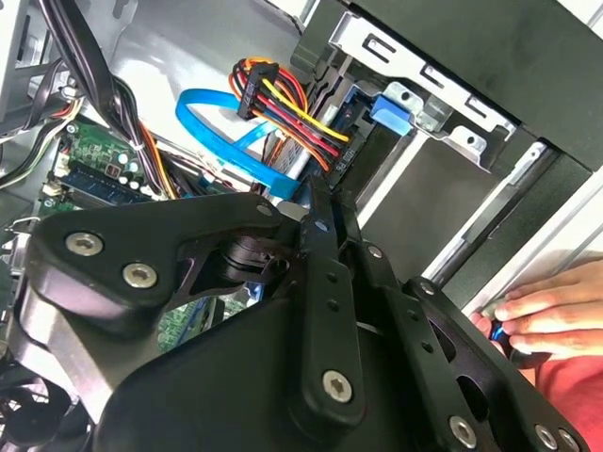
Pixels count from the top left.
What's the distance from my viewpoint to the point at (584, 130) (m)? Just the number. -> 0.144
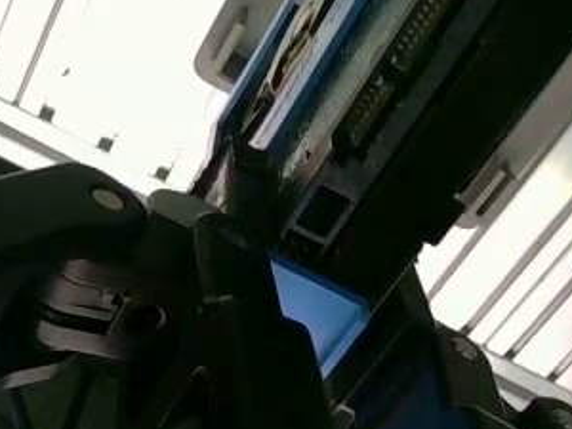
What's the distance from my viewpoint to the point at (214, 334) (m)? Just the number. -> 0.092
